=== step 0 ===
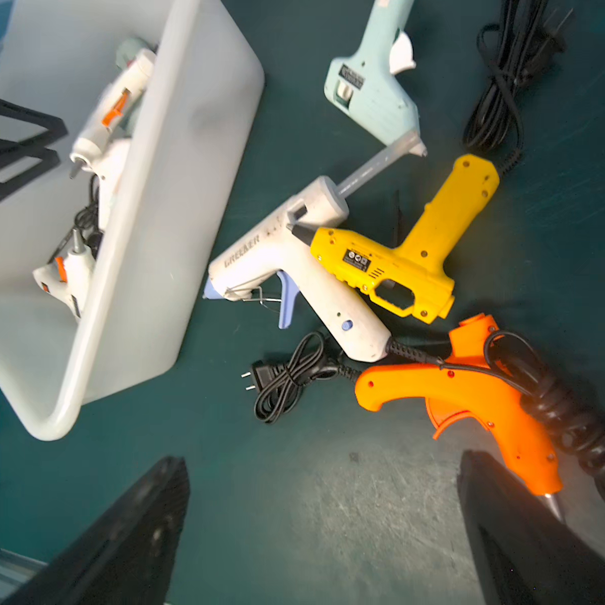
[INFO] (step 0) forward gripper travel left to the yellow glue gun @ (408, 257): 165 mm
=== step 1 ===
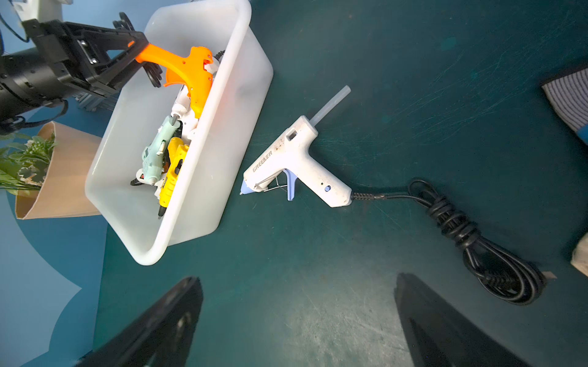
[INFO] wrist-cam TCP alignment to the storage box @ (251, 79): left: 77 mm; up: 64 mm
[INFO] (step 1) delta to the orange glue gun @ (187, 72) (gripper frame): left: 176 mm; up: 76 mm; forward: 303 mm
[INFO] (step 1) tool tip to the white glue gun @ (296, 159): 230 mm
